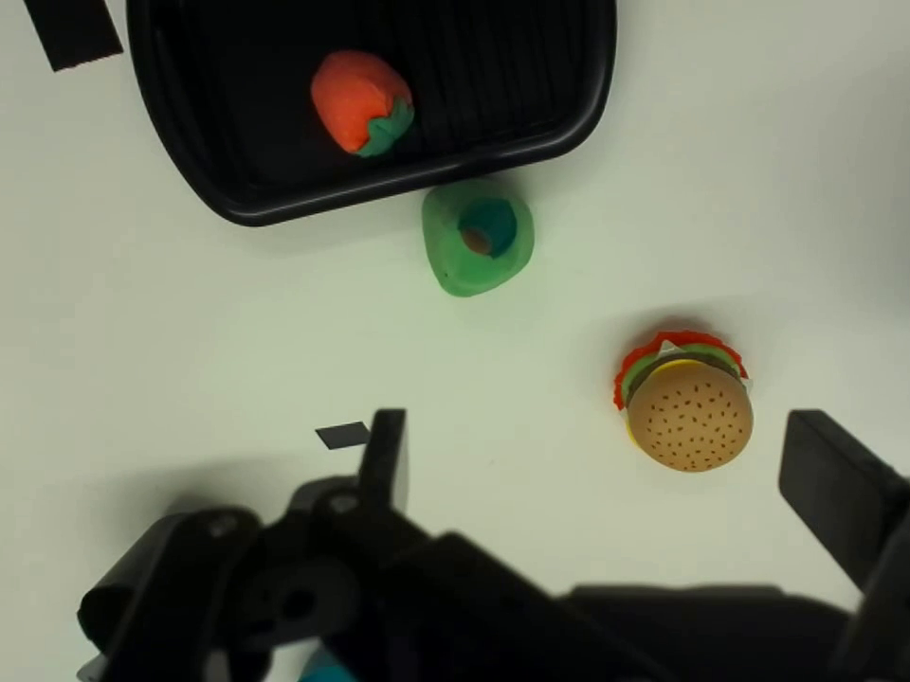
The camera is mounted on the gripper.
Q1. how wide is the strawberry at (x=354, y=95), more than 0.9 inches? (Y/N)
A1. Y

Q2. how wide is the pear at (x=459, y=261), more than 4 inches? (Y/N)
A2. N

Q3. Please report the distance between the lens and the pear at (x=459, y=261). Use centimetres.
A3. It's roughly 35.1 centimetres from the lens.

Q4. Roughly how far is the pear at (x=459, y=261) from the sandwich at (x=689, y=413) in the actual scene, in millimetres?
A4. approx 147 millimetres

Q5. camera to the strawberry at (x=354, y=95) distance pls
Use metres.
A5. 0.347 metres or so.

